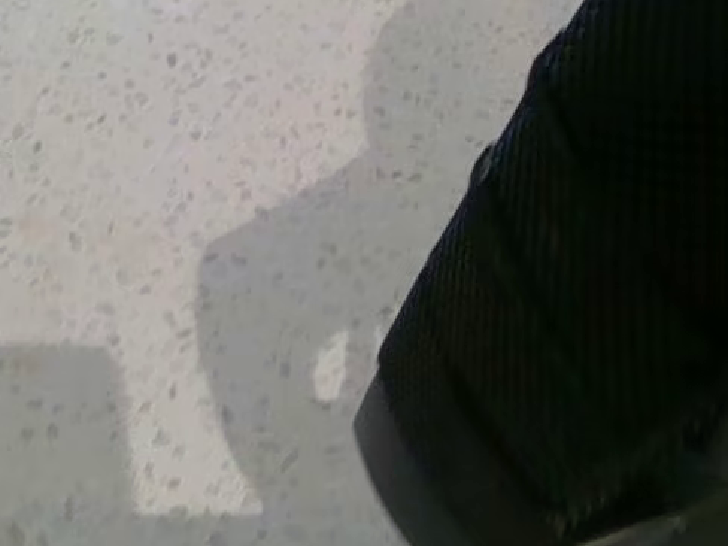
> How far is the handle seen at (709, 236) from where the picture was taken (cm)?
7.9
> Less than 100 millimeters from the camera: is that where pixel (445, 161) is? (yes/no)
no
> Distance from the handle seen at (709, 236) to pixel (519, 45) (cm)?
22.7
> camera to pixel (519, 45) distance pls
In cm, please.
29.6
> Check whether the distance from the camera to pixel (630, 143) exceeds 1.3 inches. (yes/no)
yes
